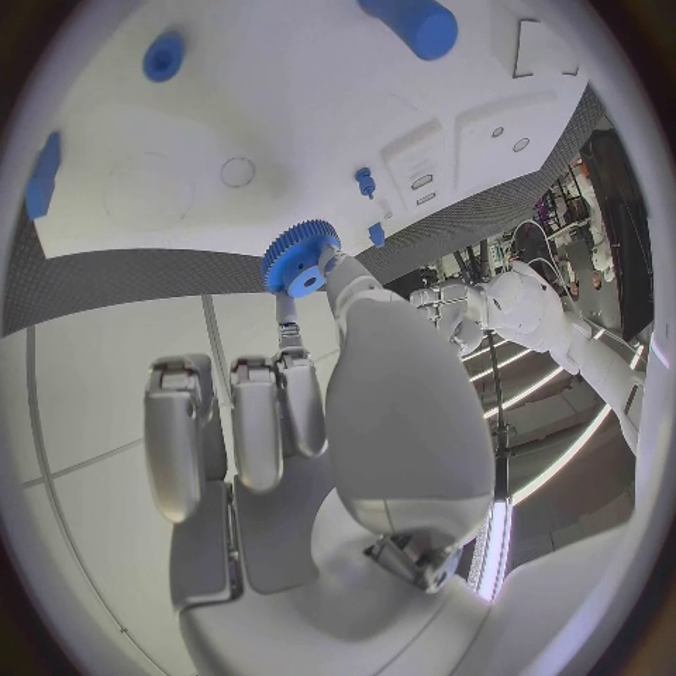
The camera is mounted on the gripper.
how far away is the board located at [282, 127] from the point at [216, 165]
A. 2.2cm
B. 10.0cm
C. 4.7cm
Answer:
C.
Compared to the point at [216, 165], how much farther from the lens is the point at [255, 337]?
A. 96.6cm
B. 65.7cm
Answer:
A.
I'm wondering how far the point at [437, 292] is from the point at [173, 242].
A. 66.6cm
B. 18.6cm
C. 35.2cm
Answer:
C.
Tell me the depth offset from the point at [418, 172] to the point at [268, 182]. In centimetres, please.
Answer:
-2.1cm
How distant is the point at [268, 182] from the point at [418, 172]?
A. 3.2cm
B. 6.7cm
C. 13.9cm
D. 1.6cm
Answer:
C.
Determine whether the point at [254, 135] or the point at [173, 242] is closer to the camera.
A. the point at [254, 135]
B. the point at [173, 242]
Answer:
A.
